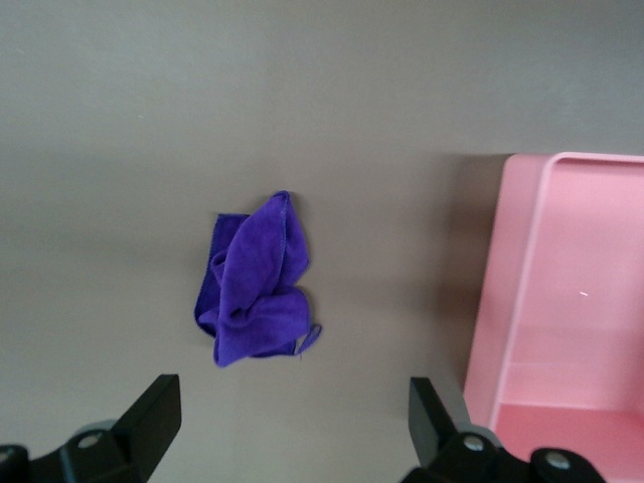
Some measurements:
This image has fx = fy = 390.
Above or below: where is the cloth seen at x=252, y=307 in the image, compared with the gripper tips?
above
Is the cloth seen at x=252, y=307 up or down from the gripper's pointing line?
down
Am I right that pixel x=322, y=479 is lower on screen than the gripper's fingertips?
yes
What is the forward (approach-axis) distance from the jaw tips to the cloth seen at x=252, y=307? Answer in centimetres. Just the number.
23.7
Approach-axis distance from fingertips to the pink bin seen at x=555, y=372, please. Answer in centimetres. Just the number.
28.2
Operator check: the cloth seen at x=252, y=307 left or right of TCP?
left
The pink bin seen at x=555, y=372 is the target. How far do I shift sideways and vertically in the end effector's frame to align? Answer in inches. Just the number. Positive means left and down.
(-11.4, 5.1)
